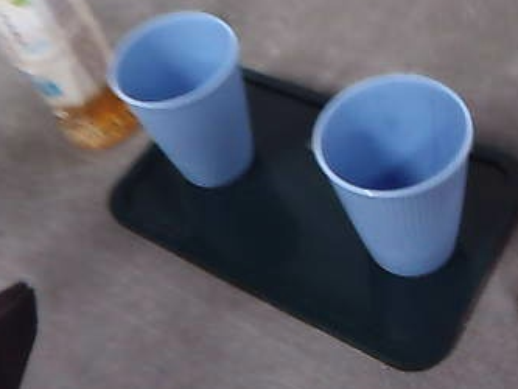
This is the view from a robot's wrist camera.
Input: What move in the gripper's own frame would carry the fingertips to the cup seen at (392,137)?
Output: 6.0 centimeters right; 8.2 centimeters down; 28.7 centimeters forward
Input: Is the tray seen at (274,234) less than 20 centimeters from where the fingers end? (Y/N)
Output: N
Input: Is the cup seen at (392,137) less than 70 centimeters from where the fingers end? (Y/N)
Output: Y
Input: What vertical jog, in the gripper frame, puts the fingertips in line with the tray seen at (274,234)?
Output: 15.9 centimeters down
